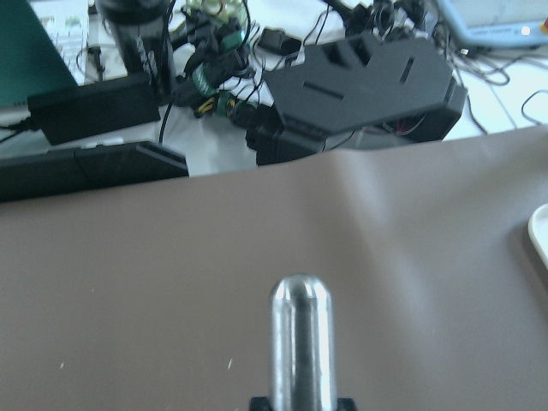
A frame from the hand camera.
Prompt: Is the spot at 31,388 out past 70 centimeters from the camera?
A. No
B. Yes
Response: A

Prompt: which one closer to camera, the spot at 521,120 or the spot at 351,378?
A. the spot at 521,120
B. the spot at 351,378
Response: B

Prompt: How far off is the spot at 425,98 from whoever took this picture?
A. 19 centimeters
B. 30 centimeters
C. 47 centimeters
Response: C

